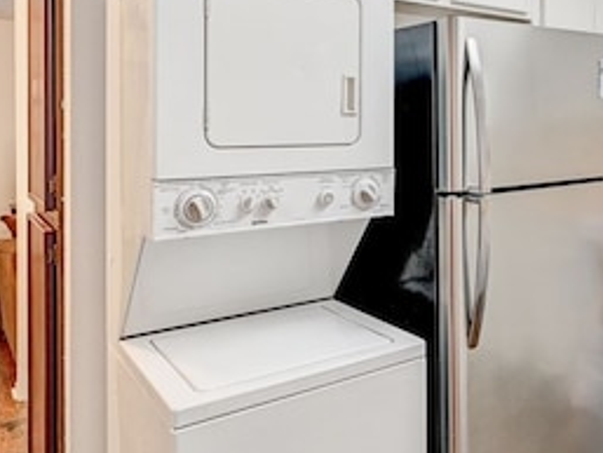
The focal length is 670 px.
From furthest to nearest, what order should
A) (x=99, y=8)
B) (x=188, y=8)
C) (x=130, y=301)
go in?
1. (x=99, y=8)
2. (x=130, y=301)
3. (x=188, y=8)

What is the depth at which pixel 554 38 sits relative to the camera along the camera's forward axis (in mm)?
1989

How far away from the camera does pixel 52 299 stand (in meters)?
2.45

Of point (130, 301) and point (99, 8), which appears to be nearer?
point (130, 301)

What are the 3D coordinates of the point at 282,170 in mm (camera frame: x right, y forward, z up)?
(-35, 1667, 142)

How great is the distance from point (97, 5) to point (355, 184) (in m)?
1.04

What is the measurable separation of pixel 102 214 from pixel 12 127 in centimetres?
568

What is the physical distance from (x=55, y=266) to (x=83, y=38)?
29.3 inches

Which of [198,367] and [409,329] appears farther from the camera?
[409,329]

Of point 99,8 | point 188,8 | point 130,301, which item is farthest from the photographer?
point 99,8

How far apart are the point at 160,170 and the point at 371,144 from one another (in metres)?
0.54

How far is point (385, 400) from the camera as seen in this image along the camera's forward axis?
1.72m

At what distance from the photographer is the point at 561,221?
2084 millimetres

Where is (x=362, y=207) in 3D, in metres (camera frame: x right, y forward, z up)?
(0.17, 1.79, 0.05)

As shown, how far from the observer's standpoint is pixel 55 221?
2438 millimetres

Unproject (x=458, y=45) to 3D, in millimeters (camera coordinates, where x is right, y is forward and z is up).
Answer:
(445, 1818, 514)

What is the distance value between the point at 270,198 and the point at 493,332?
0.81 metres

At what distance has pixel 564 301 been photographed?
2.13 meters

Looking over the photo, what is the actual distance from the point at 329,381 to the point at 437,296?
49 centimetres

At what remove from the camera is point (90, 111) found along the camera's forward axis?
222 centimetres

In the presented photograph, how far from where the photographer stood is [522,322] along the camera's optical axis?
6.70ft

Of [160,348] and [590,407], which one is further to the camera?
[590,407]

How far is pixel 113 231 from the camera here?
2.00 m
